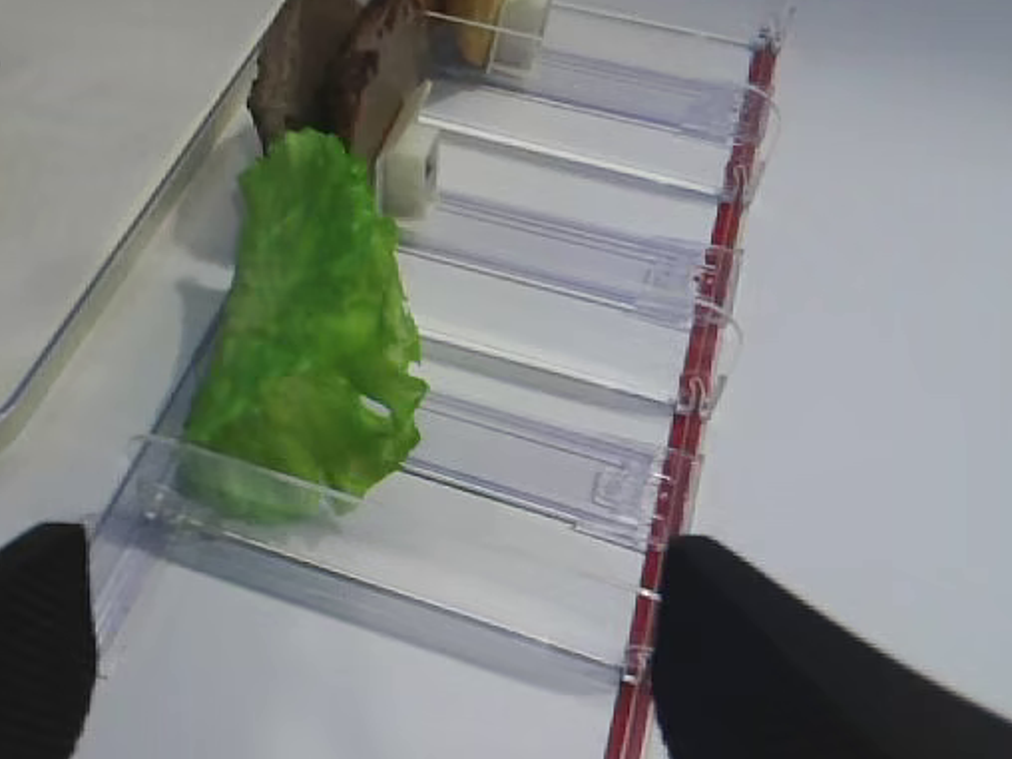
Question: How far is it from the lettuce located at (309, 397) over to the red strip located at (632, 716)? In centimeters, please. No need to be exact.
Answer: 14 cm

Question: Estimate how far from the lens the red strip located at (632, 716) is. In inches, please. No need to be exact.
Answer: 12 in

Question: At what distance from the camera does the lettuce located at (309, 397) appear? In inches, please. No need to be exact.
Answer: 12 in

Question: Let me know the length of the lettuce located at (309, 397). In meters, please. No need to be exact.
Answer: 0.10 m

